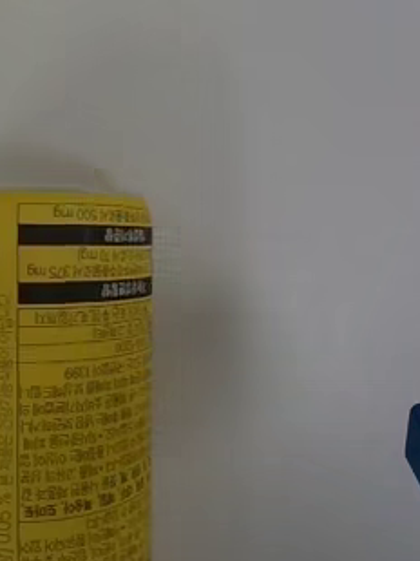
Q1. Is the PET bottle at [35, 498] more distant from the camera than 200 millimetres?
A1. no

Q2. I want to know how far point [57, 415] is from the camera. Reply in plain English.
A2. Estimated at 164 millimetres.

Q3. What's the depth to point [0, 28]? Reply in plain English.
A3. I'd estimate 216 millimetres.

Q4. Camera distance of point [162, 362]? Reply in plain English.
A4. I'd say 222 millimetres.

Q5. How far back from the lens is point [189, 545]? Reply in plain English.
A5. It's about 225 millimetres away.

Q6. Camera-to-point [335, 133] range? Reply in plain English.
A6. Close to 225 millimetres.

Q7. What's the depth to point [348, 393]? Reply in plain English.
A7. It's 227 millimetres away.

